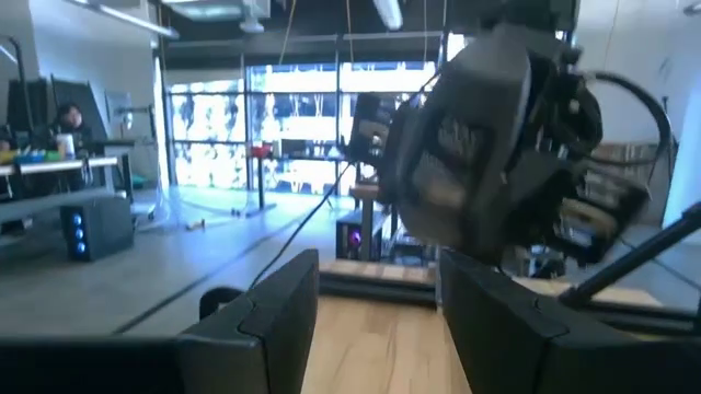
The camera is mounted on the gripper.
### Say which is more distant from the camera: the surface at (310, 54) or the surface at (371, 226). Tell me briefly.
The surface at (310, 54) is more distant.

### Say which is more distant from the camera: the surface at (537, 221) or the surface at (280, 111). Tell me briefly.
The surface at (280, 111) is more distant.

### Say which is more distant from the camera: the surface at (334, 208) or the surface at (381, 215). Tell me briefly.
The surface at (334, 208) is more distant.

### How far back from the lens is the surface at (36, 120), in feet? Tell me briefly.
Roughly 10.8 ft from the viewpoint.

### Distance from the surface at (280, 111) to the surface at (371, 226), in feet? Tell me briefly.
Best guess: 10.3 ft.

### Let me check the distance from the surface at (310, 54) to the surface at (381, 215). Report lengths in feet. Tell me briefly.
They're about 9.0 ft apart.

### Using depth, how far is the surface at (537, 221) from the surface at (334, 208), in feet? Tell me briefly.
approx 14.4 ft

